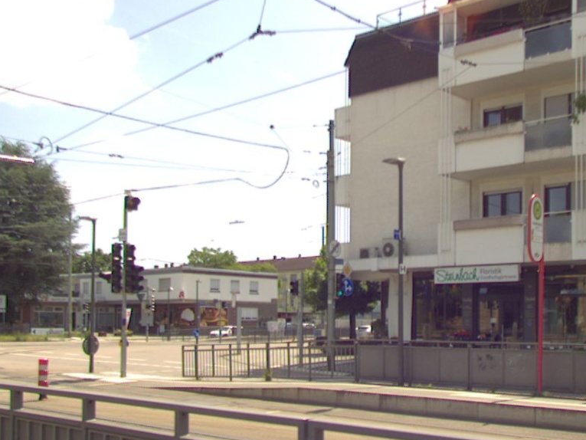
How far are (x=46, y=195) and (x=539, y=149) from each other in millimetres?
59245

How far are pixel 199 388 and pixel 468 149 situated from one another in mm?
13903

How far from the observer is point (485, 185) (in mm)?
25967

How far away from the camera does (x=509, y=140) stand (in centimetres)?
2341

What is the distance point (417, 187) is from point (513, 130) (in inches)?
203

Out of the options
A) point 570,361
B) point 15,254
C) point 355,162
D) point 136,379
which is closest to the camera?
point 570,361

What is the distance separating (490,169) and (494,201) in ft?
8.94

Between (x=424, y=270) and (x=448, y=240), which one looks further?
(x=424, y=270)

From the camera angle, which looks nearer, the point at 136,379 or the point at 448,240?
the point at 136,379

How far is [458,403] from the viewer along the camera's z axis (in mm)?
11488

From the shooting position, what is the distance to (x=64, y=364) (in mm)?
19516

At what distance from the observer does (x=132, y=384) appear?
1442 centimetres

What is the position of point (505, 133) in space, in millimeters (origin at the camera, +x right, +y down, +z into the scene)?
(6530, -2553, 23539)

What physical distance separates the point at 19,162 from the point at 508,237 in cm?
5989

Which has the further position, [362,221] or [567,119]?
[362,221]

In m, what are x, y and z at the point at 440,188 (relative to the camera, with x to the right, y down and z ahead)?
(4.80, -0.98, 24.81)

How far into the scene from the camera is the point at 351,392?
13.2 meters

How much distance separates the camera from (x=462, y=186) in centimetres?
2646

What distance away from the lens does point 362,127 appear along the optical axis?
29723 mm

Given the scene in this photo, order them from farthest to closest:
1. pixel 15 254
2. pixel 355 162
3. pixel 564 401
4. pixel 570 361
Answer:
pixel 15 254
pixel 355 162
pixel 570 361
pixel 564 401

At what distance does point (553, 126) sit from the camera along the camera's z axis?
22.7 meters

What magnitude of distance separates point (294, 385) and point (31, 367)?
7.25 meters

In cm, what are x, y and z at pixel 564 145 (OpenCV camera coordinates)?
(816, -215, 2283)
